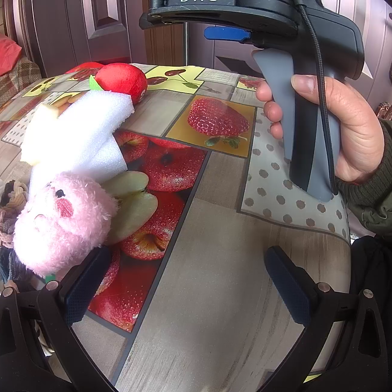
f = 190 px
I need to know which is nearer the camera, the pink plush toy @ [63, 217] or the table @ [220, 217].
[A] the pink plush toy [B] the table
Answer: A
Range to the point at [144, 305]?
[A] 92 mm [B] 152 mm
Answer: A
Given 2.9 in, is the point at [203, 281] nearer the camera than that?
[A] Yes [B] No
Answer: B
